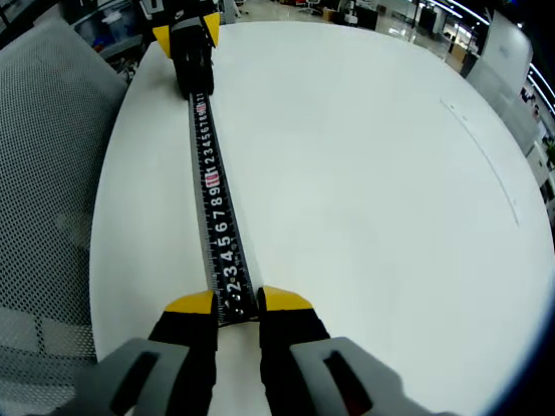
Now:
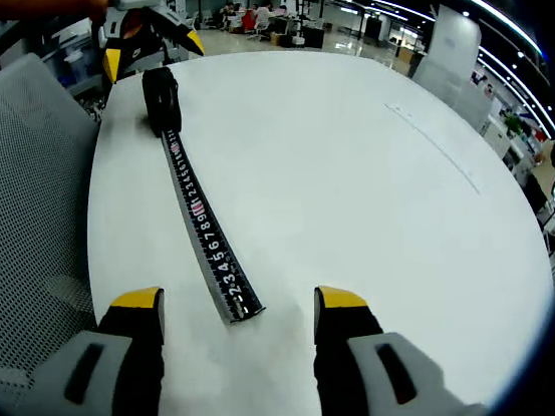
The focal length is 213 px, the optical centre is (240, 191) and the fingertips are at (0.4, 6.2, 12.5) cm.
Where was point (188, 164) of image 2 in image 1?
[211, 128]
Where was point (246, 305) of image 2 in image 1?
[242, 307]
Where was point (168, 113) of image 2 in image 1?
[199, 75]
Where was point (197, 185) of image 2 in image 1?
[216, 153]
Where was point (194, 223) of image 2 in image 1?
[204, 195]
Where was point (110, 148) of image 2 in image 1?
[137, 107]
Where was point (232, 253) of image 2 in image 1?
[240, 240]
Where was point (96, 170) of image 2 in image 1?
[119, 127]
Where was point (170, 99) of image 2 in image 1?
[199, 60]
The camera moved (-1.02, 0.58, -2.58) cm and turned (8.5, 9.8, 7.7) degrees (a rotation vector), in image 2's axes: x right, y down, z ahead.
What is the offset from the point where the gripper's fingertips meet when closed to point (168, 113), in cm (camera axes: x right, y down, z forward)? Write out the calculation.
Same point in image 1: (199, 75)
Lens distortion: significant, but it mostly cancels in the depth
With the camera's turn undone = (199, 75) rotated by (-8.5, -9.8, -7.7) degrees = (150, 117)
Parallax in x = 150 − 168 = -18 px
Pixels from centre = 150 − 240 = -90 px
Depth = (focal length × move right − pixels from centre × move ahead) ÷ parallax = (213 × (-1.02) − (-90) × (-2.58)) ÷ (-18) = (-217.26 − 232.2) ÷ (-18) = -449.46 ÷ (-18) = 25.0 cm
Right of the camera ≈ -9.3 cm
Down from the camera ≈ -10.0 cm
Offset = (right, down, depth) − fingertips = (-9.3, -10.0, 25.0) − (0.4, 6.2, 12.5) = (-9.7, -16.2, 12.5) cm
Would the fingertips close on that exact spot? no
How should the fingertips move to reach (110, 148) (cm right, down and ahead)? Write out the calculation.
Same point in image 1: (137, 107)
Lens distortion: too large to triangulate
Depth by eye ≈ 26.5 cm
Right of the camera ≈ -18.9 cm
Down from the camera ≈ -6.2 cm
Offset = (right, down, depth) − fingertips = (-18.9, -6.2, 26.5) − (0.4, 6.2, 12.5) = (-19.3, -12.4, 14.0) cm
Would the fingertips close on that exact spot? no
